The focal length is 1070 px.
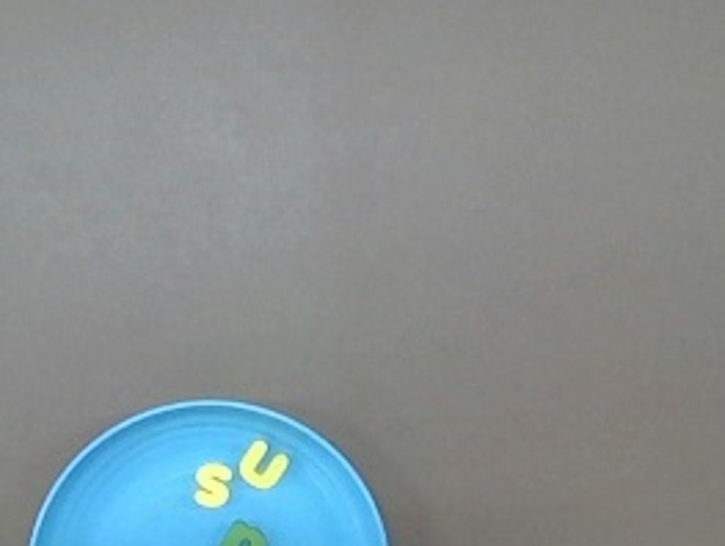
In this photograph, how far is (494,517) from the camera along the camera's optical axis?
0.611 meters

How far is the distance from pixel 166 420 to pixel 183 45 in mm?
204

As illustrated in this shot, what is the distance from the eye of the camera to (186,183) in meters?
0.591

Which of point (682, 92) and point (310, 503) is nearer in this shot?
point (310, 503)

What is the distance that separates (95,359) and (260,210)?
12.3cm

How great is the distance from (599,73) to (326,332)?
0.696 ft

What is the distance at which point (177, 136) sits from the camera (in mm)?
591

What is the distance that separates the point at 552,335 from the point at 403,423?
9.9cm

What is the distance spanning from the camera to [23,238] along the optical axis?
0.577 metres

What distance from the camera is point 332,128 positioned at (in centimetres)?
60.4

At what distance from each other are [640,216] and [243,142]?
0.753ft

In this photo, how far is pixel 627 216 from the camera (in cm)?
62.6

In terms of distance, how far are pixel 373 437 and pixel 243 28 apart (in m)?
0.236

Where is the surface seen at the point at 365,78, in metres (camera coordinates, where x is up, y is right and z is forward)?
(0.106, 0.000, 0.607)

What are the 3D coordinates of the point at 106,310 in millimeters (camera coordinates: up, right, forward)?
(-21, -142, 583)

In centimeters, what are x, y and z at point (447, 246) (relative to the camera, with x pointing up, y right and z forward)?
(1.3, 4.7, 61.1)

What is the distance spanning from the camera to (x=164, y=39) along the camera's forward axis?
0.591 meters

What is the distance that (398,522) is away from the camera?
0.602 m

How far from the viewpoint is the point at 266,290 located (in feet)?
1.954

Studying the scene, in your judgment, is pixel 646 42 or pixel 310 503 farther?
pixel 646 42
